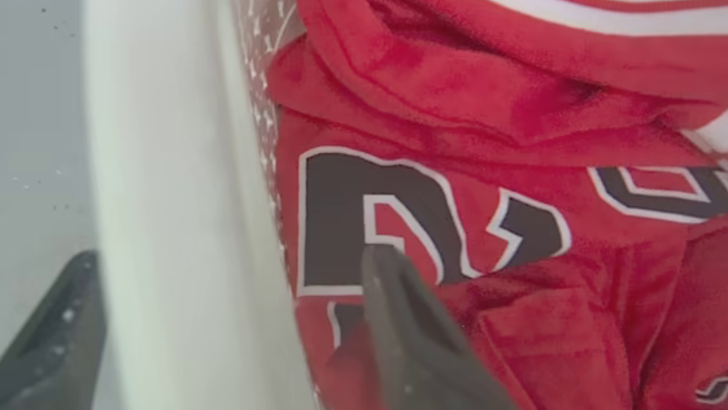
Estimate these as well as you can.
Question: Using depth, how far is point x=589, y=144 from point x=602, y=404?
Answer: Looks like 0.075 meters.

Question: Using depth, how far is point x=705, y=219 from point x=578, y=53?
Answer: Looks like 0.063 meters.

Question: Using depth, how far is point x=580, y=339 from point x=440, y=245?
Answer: Looks like 0.048 meters.

